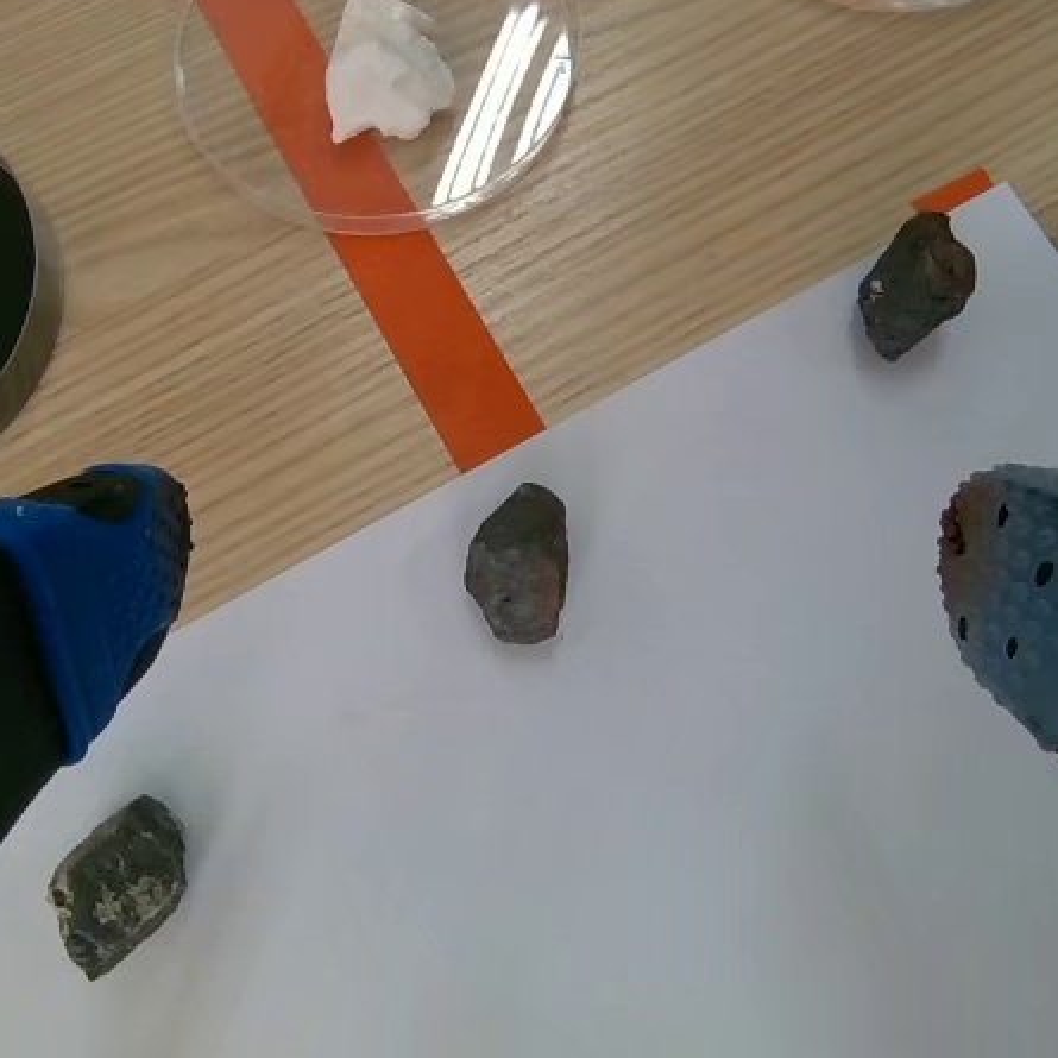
Prompt: Compute the real length of the dark stone @ (519, 552).
Response: approximately 1.1 inches

Prompt: Does the dark stone @ (519, 552) measure wider than 0.3 inches across?
Response: yes

Prompt: Given the dark stone @ (519, 552) and the orange tape @ (462, 379), return the one closer to the camera.
Response: the dark stone

Prompt: If you measured straight from the orange tape @ (462, 379) to the white sheet @ (738, 819) with a ruler, what would you get?
Response: approximately 4.0 inches

